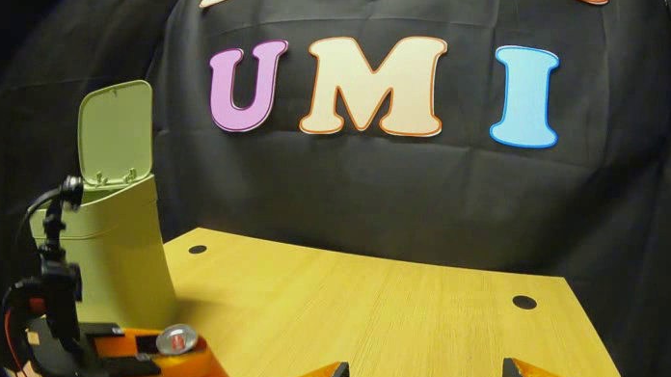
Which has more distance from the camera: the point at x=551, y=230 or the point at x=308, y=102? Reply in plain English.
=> I'd go with the point at x=308, y=102.
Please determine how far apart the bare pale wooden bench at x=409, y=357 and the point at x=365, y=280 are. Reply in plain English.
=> ~0.252 meters
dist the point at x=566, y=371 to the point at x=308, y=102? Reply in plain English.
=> About 0.799 meters, straight-line.
